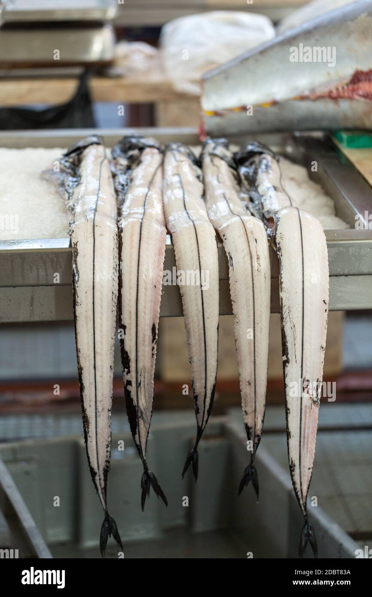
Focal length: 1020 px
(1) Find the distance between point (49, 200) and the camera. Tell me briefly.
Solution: 2.63 metres or so.
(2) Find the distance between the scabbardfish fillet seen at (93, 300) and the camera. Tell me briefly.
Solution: 2.15 metres or so.
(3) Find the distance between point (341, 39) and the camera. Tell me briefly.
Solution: 2.75 metres or so.
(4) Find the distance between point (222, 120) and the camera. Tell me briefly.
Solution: 3.17 metres or so.
